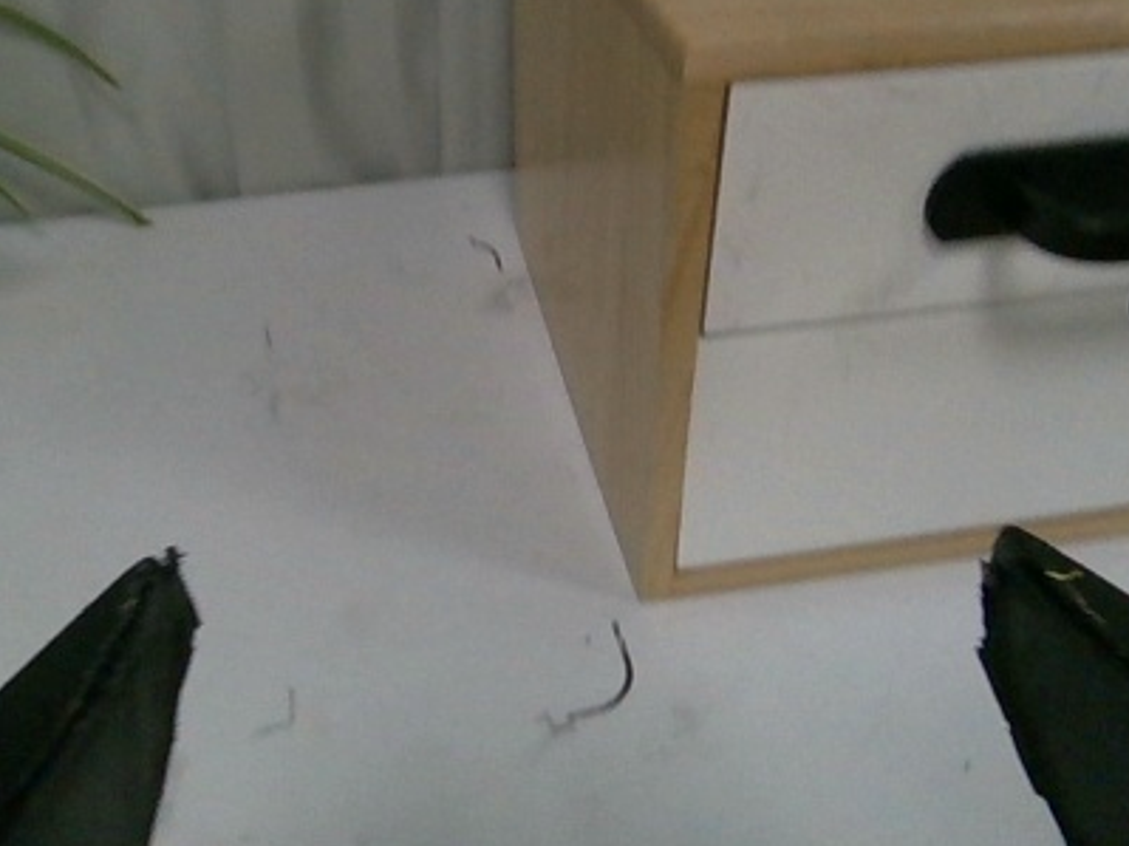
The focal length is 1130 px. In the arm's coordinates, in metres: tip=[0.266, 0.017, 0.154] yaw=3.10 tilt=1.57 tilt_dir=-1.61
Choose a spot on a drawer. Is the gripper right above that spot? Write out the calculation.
Drawer: pixel (816, 185)
Going straight down, the gripper lands: below the image
Offset right in the image ≈ 0.090 m
Offset up in the image ≈ 0.201 m
Image right, in the arm's axes = (cos(yaw), sin(yaw)) = (cos(3.10), sin(3.10)) = (-0.999, 0.042)
Image up, in the arm's axes = (-sin(yaw), cos(yaw)) = (-0.042, -0.999)
Move = offset right × image right + offset up × image up = 0.090 × (-0.999, 0.042) + 0.201 × (-0.042, -0.999) = (-0.098, -0.197) m
Goal = tip + move = (0.266, 0.017) + (-0.098, -0.197) = (0.168, -0.180) m
Distance to move = √((-0.098)² + (-0.197)²) = 0.220 m
Lined up (within 0.02 m)? 0.220 ≥ 0.02, so no
